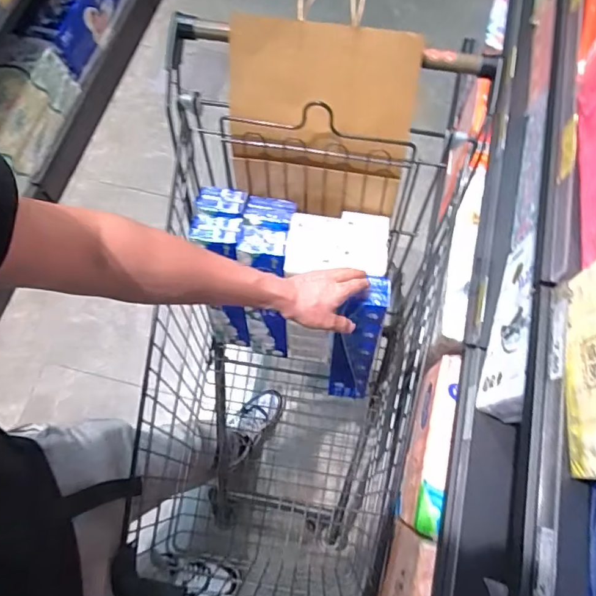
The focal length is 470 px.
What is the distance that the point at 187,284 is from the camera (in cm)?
47.6

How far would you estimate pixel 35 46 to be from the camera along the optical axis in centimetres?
141.3

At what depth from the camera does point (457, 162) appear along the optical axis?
671 millimetres

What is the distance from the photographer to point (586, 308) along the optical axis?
1.641ft

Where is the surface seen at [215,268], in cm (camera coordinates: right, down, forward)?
(-8.4, -3.1, 49.0)

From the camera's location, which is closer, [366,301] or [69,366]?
[366,301]

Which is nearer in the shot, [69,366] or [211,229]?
[211,229]

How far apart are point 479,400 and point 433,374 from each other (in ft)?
0.656

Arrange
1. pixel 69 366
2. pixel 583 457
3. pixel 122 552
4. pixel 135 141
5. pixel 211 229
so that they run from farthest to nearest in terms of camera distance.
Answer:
1. pixel 135 141
2. pixel 69 366
3. pixel 211 229
4. pixel 122 552
5. pixel 583 457

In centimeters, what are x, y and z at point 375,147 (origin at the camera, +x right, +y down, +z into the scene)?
(10.9, -21.1, 65.0)

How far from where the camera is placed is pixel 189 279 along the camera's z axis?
47.6 cm

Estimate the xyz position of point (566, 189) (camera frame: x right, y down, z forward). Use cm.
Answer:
(36.4, -14.7, 61.6)

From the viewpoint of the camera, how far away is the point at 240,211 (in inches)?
29.48

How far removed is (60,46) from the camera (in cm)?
145.8

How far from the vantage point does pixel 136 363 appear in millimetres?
1406

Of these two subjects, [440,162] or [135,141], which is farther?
[135,141]

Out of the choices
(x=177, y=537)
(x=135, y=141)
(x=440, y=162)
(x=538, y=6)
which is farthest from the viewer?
(x=135, y=141)

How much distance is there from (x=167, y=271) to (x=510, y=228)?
2.539 feet

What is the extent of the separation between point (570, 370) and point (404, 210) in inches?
13.97

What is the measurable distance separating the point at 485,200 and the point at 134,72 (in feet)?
4.502

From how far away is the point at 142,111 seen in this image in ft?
5.665

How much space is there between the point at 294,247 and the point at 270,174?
0.119 metres

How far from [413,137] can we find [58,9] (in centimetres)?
137.8
